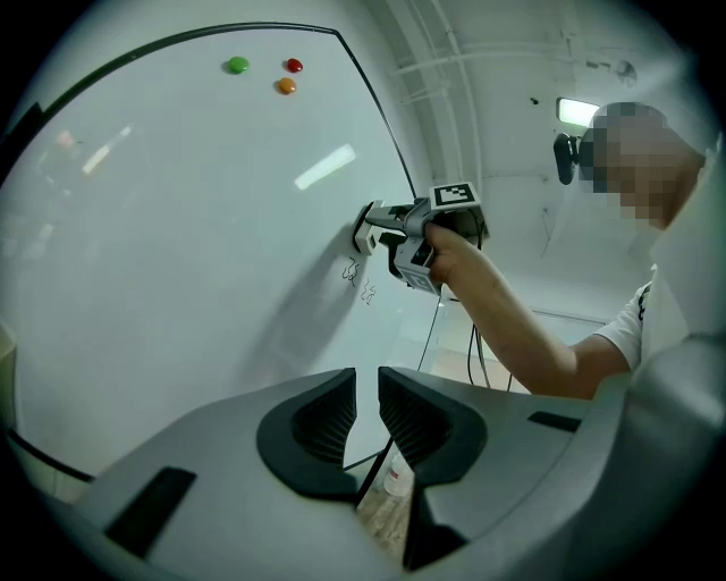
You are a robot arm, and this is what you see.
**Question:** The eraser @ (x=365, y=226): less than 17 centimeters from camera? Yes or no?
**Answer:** No

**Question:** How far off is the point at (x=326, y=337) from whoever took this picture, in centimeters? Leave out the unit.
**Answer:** 28.4

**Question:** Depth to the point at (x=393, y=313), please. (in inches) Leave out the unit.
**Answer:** 19.0

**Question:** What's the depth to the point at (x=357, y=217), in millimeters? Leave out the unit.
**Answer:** 323

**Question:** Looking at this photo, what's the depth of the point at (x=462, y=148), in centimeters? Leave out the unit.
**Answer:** 148.6

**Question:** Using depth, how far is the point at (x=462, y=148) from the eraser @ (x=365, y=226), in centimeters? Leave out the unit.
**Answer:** 220.1

